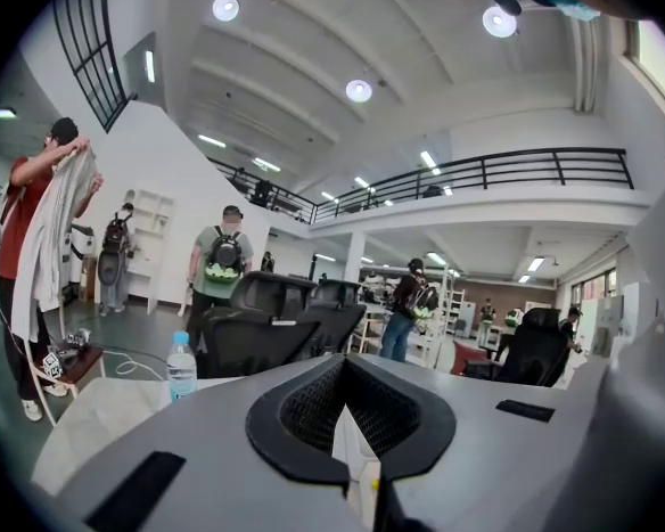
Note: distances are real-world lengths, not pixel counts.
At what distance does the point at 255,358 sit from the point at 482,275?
752.6 cm

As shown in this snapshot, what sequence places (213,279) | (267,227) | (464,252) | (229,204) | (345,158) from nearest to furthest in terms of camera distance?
(213,279) < (229,204) < (267,227) < (464,252) < (345,158)

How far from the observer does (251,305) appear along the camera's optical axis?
55.0 cm

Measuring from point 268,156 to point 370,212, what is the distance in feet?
17.849

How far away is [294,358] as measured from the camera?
2.706 ft

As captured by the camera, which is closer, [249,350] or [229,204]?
[249,350]

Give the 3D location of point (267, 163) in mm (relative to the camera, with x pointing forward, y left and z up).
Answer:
(6196, 2666, 4156)

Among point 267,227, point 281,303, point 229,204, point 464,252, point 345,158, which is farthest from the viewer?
point 345,158

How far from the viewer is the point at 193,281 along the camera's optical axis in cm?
148.8

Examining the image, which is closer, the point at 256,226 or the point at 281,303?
the point at 281,303

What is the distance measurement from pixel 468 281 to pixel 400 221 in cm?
518.8

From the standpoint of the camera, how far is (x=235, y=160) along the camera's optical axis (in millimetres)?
6074

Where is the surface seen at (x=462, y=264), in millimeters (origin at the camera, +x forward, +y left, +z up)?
(4897, -4341, 56)

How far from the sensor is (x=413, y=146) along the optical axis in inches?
168.36

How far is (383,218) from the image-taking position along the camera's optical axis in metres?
3.228

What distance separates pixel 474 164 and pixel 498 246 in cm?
200.8

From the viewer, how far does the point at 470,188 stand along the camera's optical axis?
2225mm

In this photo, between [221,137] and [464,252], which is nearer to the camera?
[464,252]

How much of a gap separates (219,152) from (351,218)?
20.860 ft

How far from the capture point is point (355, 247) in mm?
3710

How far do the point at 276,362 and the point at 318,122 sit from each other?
20.434 feet

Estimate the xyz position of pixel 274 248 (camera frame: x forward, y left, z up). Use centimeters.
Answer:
(536.7, 184.1, 55.1)

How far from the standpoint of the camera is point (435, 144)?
3911 mm
